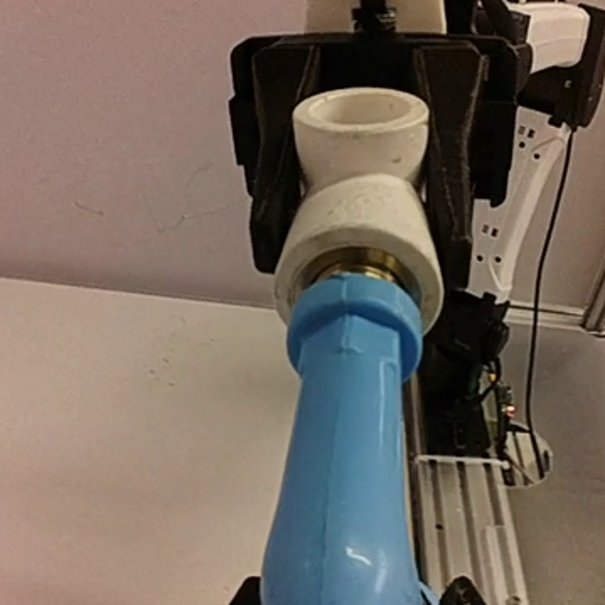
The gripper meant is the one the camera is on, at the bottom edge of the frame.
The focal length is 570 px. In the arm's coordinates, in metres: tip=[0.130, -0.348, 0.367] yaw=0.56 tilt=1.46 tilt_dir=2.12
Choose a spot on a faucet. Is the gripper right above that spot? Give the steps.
Faucet: at (346, 503)
Going straight down, the gripper lands at: (364, 596)
Error right in the picture ≈ -0.006 m
Error up in the picture ≈ -0.002 m
Picture right, in the arm's axes = (cos(yaw), sin(yaw)) = (cos(0.56), sin(0.56)) = (0.847, 0.531)
Picture up, in the arm's axes = (-sin(yaw), cos(yaw)) = (-0.531, 0.847)
Move = error right × picture right + error up × picture up = -0.006 × (0.847, 0.531) + (-0.002) × (-0.531, 0.847) = (-0.004, -0.005) m
New position = tip + move = (0.130, -0.348) + (-0.004, -0.005) = (0.126, -0.353) m
Length of the move = √((-0.004)² + (-0.005)²) = 0.006 m
Lined up (within 0.02 m)? 0.006 < 0.02, so yes
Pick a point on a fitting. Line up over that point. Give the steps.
Fitting: at (363, 208)
Going straight down, the gripper lands at: (364, 596)
Error right in the picture ≈ -0.006 m
Error up in the picture ≈ 0.059 m
Picture right, in the arm's axes = (cos(yaw), sin(yaw)) = (cos(0.56), sin(0.56)) = (0.847, 0.531)
Picture up, in the arm's axes = (-sin(yaw), cos(yaw)) = (-0.531, 0.847)
Move = error right × picture right + error up × picture up = -0.006 × (0.847, 0.531) + 0.059 × (-0.531, 0.847) = (-0.036, 0.047) m
New position = tip + move = (0.130, -0.348) + (-0.036, 0.047) = (0.094, -0.301) m
Length of the move = √((-0.036)² + 0.047²) = 0.059 m
Lined up before moving (within 0.02 m)? 0.059 ≥ 0.02, so no
